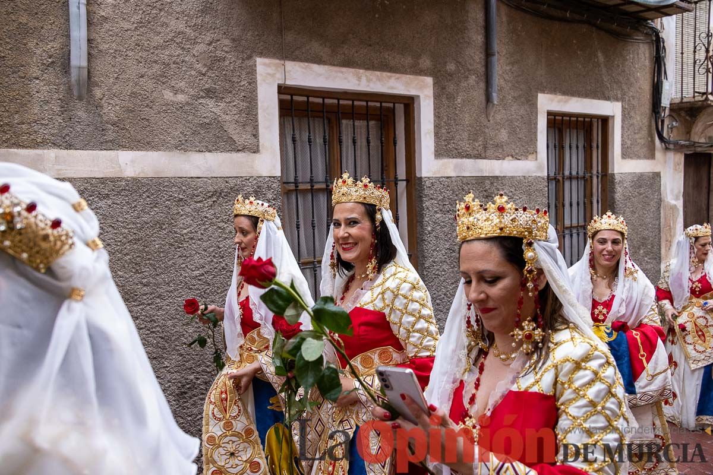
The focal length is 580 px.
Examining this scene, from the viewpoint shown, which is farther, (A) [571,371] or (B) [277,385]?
(B) [277,385]

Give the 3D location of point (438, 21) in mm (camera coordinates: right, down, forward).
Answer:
(841, -2209, 5938)

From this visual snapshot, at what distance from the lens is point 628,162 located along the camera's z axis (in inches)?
328

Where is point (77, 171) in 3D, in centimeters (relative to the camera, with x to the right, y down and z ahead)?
(-183, -43, 381)

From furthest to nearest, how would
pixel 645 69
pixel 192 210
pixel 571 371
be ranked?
pixel 645 69, pixel 192 210, pixel 571 371

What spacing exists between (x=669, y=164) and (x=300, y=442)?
8020 millimetres

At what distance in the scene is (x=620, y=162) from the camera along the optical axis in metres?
8.20

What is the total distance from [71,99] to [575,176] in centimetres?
639

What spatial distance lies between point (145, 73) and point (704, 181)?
984cm

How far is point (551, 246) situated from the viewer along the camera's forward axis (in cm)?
215

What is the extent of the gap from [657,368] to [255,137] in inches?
140

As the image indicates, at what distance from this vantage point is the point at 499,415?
80.0 inches

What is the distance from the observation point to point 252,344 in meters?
3.84

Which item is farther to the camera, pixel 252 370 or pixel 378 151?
pixel 378 151

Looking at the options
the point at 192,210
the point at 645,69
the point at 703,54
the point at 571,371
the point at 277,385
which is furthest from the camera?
the point at 703,54

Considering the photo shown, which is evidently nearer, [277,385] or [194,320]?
[277,385]

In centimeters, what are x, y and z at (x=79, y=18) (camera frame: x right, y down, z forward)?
(-177, -140, 372)

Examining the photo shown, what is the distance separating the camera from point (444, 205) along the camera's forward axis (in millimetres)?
6000

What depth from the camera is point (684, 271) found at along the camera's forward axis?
6.32 m

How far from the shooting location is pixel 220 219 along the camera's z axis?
4.49m

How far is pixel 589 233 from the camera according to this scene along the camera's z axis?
5.07 meters

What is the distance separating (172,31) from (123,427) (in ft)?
11.6

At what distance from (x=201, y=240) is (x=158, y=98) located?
108 cm
